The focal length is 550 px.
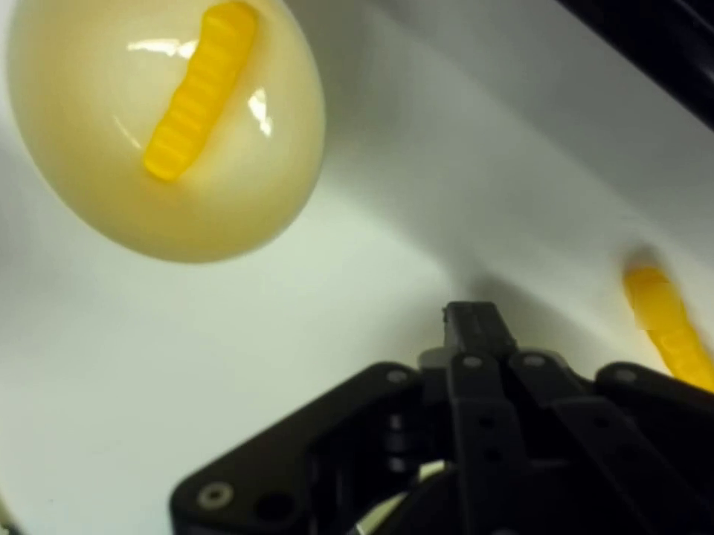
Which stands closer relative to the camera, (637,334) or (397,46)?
(397,46)

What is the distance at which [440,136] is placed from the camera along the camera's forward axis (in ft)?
0.525

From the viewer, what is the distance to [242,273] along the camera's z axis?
19.3 cm

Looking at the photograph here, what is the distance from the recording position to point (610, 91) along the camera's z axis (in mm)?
147

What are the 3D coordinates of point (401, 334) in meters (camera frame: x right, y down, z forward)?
(0.016, 0.024, 0.194)

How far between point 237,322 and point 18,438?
0.136 m

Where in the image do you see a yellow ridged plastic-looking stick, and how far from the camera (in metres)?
(202, 89), 0.150 metres

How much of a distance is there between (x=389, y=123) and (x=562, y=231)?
0.205 ft

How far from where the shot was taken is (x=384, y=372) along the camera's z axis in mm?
120

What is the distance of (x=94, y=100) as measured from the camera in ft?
0.511

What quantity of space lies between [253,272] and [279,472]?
0.108m

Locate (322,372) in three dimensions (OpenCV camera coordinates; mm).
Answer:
(-13, 40, 208)

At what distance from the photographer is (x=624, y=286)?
0.171 m

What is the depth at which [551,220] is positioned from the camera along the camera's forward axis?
0.165 meters

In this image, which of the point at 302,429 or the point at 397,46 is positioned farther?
the point at 397,46

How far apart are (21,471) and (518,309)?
24.6 centimetres

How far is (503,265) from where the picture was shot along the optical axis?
0.175 meters

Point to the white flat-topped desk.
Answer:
[224, 357]

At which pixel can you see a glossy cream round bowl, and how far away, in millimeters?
(247, 216), 155 millimeters

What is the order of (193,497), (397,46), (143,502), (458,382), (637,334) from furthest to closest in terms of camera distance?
1. (143,502)
2. (637,334)
3. (397,46)
4. (458,382)
5. (193,497)
